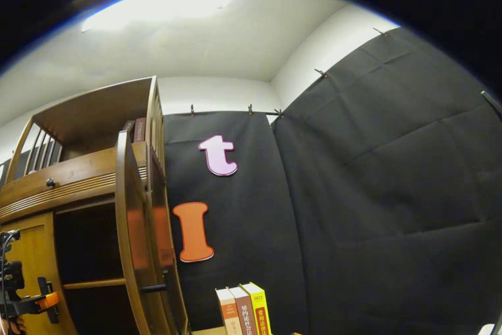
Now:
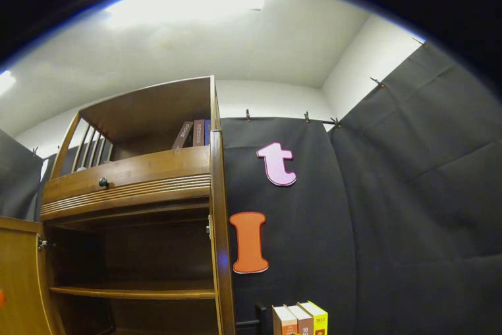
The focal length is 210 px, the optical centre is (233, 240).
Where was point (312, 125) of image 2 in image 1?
[255, 117]
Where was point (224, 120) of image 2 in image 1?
[169, 116]
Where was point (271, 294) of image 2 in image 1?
[219, 280]
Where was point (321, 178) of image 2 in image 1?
[261, 166]
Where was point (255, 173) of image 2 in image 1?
[197, 165]
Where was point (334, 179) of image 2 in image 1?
[275, 167]
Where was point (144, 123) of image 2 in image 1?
[91, 123]
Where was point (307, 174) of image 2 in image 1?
[248, 163]
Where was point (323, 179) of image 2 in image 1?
[264, 167]
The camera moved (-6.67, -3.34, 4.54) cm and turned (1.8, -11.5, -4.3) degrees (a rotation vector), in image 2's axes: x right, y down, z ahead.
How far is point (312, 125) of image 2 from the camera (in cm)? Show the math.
In image 1: (255, 117)
Lens distortion: too large to triangulate
Estimated depth ≈ 115.1 cm
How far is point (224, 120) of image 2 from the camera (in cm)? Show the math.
In image 1: (169, 116)
Lens distortion: too large to triangulate
Estimated depth ≈ 115.5 cm
